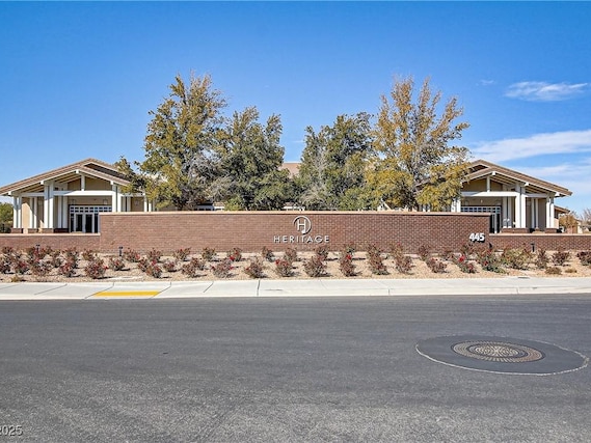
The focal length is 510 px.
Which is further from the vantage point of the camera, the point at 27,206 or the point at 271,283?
the point at 27,206

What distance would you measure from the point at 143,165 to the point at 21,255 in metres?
8.92

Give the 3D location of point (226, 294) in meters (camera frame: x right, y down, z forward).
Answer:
(-1.71, 1.82, 12.87)

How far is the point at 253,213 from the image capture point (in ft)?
73.4

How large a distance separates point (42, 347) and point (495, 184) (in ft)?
117

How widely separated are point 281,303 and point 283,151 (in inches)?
891

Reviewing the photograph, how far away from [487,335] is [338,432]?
437cm

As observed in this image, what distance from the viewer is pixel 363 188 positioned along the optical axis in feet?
99.7

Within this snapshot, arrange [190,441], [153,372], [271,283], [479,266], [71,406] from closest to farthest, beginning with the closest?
1. [190,441]
2. [71,406]
3. [153,372]
4. [271,283]
5. [479,266]

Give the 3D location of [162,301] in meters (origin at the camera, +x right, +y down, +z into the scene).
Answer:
(-3.08, 1.85, 11.92)

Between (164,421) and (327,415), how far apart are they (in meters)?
1.41

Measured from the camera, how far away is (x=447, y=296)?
41.5 feet

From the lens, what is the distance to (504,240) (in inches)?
974

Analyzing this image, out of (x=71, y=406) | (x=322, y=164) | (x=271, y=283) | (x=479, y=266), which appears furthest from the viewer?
(x=322, y=164)

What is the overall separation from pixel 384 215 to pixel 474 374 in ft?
56.1

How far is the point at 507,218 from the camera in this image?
36796 millimetres

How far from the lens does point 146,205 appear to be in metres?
35.6

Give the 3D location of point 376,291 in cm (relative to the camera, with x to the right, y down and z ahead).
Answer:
(209, 179, 1326)

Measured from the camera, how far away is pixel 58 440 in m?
4.08

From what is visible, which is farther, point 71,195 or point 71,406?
point 71,195

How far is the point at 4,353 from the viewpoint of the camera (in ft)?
22.2

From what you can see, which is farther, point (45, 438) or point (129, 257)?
point (129, 257)

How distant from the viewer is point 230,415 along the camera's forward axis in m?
4.56
